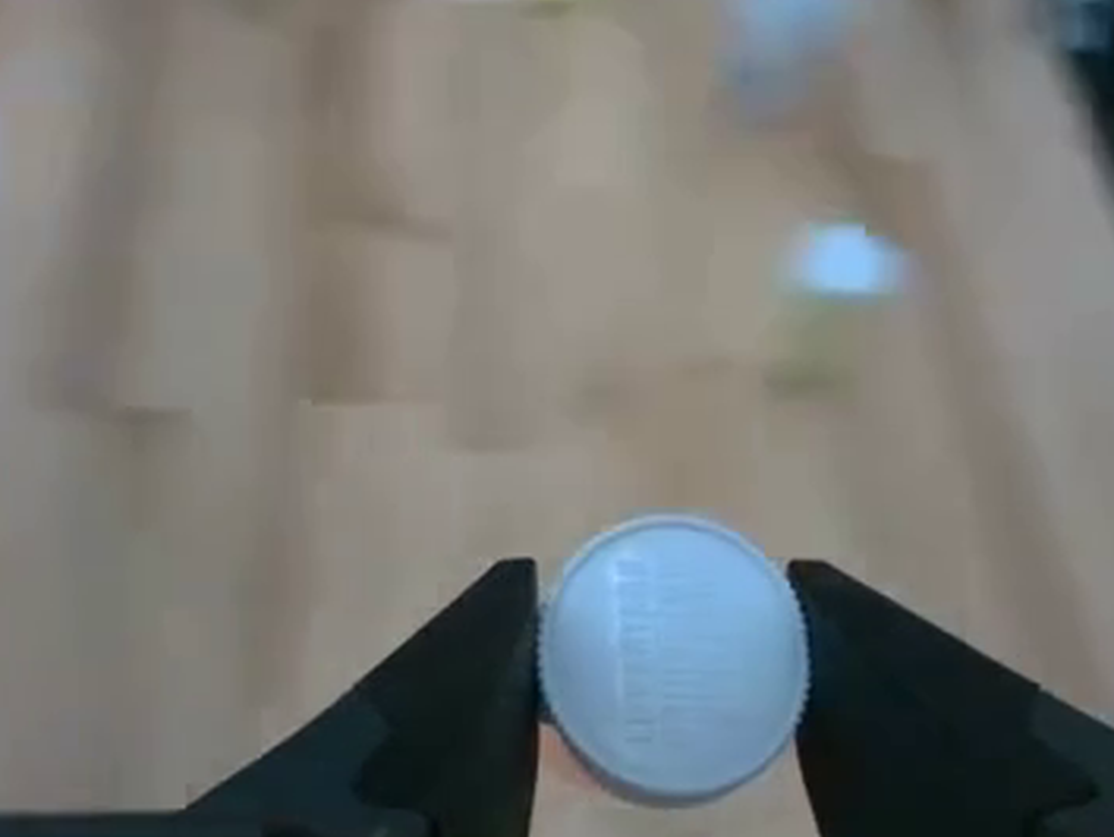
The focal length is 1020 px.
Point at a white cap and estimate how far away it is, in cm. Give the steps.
Position in the image: (678, 659)
Edges: (673, 514), (673, 803)
Size in the image = 803 - 514 = 289 px
Actual size ~ 2.6 cm
Depth = focal length * actual size / size in the image = 1020 * 2.6 / 289 = 9.2 cm
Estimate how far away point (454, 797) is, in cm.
6.5
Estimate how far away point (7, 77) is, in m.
0.396
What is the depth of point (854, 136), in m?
0.414
